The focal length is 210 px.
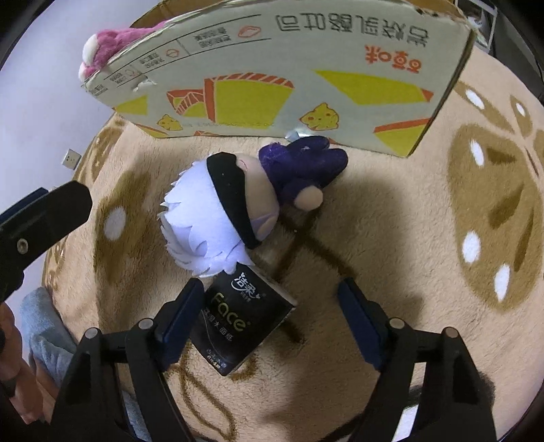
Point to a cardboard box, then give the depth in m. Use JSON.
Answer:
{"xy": [306, 68], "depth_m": 0.074}

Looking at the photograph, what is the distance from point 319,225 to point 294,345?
0.076 m

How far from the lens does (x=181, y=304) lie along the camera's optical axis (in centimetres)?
8.3

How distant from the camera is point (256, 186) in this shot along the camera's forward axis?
3.96 inches

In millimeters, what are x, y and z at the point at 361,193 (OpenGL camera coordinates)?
(57, 20, -124)

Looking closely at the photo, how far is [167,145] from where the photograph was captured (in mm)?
180

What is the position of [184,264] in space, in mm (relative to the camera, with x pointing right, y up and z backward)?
(-46, -21, -103)

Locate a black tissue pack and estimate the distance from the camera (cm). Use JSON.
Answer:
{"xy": [241, 320], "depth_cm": 10.3}

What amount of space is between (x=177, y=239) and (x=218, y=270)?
27 millimetres

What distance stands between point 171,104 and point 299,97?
0.093 m

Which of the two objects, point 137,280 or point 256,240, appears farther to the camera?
point 137,280

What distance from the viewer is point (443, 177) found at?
10.8cm

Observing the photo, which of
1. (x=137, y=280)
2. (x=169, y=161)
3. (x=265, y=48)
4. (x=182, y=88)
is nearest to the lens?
(x=265, y=48)

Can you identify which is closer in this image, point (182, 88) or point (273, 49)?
point (273, 49)

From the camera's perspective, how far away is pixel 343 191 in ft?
0.417

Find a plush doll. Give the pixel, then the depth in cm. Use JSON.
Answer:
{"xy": [217, 217], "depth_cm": 9.4}

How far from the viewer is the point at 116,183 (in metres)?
0.192

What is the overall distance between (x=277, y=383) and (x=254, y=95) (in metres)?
0.177

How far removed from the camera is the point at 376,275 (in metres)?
0.111

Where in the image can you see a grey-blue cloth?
(40,322)

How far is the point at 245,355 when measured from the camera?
9.7cm
